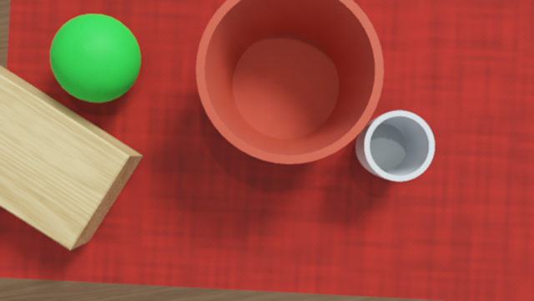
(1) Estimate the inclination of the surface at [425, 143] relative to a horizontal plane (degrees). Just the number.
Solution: 89
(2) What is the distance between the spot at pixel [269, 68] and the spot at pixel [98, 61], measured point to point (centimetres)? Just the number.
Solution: 9
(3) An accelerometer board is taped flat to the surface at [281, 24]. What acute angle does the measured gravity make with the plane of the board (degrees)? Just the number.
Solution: 10
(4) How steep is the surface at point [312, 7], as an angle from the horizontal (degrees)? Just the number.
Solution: 82
